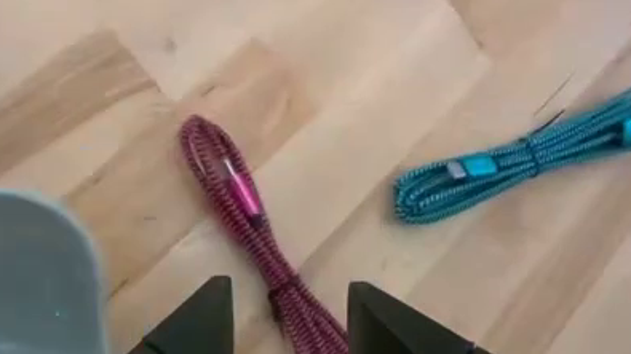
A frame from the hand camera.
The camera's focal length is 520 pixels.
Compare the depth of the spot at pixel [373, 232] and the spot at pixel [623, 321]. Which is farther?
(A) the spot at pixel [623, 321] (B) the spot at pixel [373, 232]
A
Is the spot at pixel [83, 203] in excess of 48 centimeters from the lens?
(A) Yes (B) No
B
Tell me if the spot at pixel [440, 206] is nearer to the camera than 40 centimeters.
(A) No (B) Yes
B
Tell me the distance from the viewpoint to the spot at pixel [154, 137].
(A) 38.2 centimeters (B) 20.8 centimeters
B
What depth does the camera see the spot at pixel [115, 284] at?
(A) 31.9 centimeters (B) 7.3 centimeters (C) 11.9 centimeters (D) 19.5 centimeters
D
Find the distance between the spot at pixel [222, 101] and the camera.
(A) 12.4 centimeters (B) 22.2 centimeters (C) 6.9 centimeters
B
